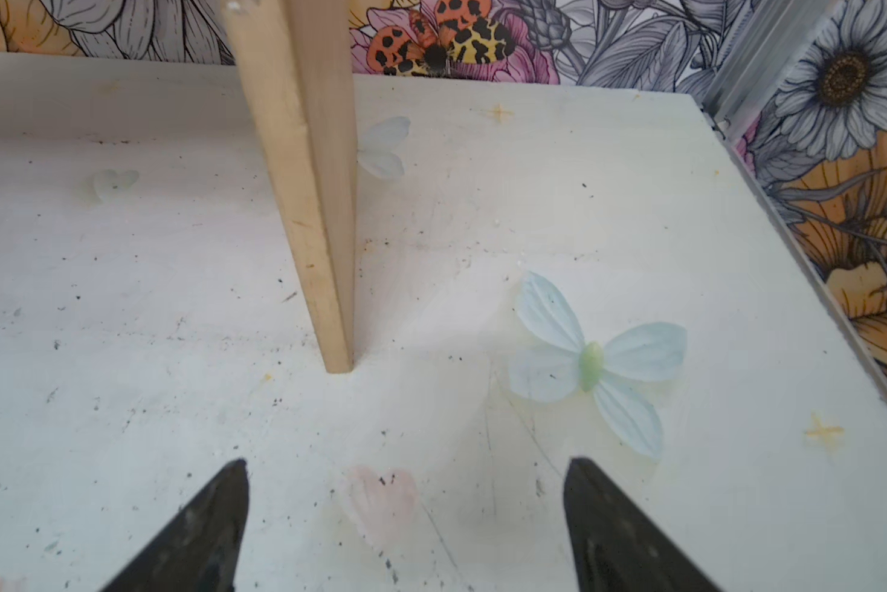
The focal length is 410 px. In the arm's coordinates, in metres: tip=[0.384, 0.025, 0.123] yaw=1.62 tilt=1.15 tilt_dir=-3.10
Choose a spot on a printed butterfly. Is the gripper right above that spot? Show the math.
Printed butterfly: pixel (465, 39)
Where the gripper would land: (400, 541)
Error right in the picture ≈ 0.067 m
Error up in the picture ≈ 0.402 m
Picture right, in the arm's axes = (cos(yaw), sin(yaw)) = (cos(1.62), sin(1.62)) = (-0.049, 0.999)
Picture up, in the arm's axes = (-sin(yaw), cos(yaw)) = (-0.999, -0.049)
Move = error right × picture right + error up × picture up = 0.067 × (-0.049, 0.999) + 0.402 × (-0.999, -0.049) = (-0.405, 0.047) m
Goal = tip + move = (0.384, 0.025) + (-0.405, 0.047) = (-0.021, 0.072) m
Length of the move = √((-0.405)² + 0.047²) = 0.408 m
Lined up (within 0.02 m)? 0.408 ≥ 0.02, so no
